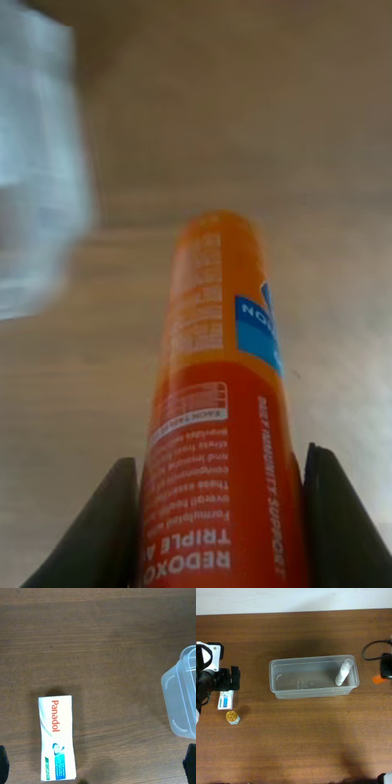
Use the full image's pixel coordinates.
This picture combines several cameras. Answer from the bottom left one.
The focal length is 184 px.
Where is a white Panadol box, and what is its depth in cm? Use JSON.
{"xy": [56, 737], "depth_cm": 26.6}
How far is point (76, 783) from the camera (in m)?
0.286
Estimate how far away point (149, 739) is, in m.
0.309
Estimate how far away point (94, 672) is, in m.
0.326
